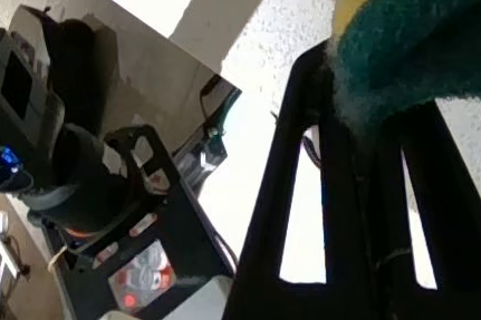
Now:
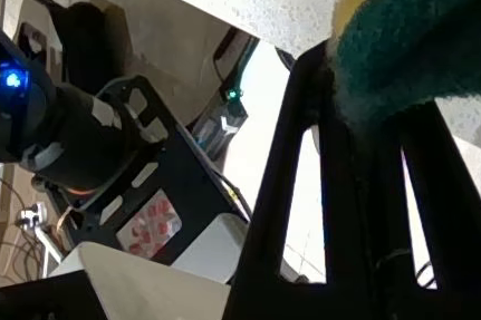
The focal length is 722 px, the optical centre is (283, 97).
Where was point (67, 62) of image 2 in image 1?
[52, 76]
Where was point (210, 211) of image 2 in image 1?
[206, 271]
